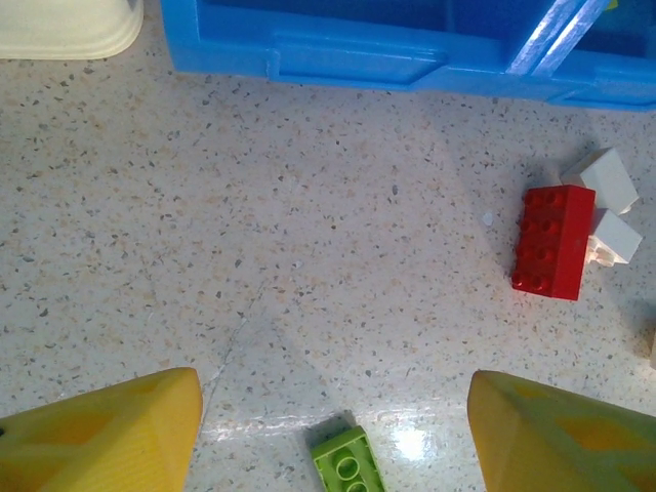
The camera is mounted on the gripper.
To spot the red lego at 549,251 near the end of an edge-to-edge sweep of the photo, should the sweep begin at the left or right edge?
A: right
B: left
B
Consider two statements: the green lego at 344,461 is to the right of the red lego at 549,251, and the green lego at 344,461 is to the left of the red lego at 549,251. Which statement fails, the second claim or the first claim?
A: the second claim
B: the first claim
B
